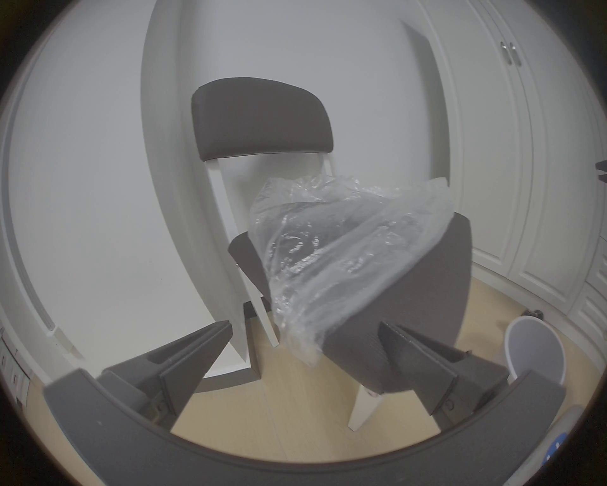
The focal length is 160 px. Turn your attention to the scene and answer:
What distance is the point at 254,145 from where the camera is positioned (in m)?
0.312

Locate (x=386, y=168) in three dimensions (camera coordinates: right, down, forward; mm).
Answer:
(400, -362, 693)

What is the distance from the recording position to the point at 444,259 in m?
0.148

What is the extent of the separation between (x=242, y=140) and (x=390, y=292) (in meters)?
0.363

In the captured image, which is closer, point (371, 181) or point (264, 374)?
point (264, 374)

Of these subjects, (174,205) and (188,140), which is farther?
(188,140)

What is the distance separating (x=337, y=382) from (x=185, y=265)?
499mm

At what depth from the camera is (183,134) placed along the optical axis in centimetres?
36.6

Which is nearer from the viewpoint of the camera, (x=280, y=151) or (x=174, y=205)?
(x=174, y=205)

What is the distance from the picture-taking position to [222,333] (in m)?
0.083

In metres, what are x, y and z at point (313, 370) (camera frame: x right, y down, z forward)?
(0.030, 0.395, 0.430)

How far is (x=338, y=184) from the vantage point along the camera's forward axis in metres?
0.333

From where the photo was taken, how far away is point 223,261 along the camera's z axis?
0.553 meters

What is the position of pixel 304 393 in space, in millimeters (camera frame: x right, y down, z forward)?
(3, 429, 367)

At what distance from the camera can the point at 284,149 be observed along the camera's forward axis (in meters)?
0.362

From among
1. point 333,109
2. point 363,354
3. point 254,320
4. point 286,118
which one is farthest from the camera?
point 254,320

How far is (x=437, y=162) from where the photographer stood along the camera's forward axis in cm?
83.0

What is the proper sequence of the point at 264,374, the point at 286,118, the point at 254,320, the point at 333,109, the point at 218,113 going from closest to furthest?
the point at 218,113 → the point at 286,118 → the point at 264,374 → the point at 333,109 → the point at 254,320

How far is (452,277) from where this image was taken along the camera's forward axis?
12.3 centimetres

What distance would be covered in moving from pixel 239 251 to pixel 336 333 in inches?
8.66

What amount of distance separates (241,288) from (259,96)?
622 millimetres

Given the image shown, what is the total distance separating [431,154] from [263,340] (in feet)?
4.458
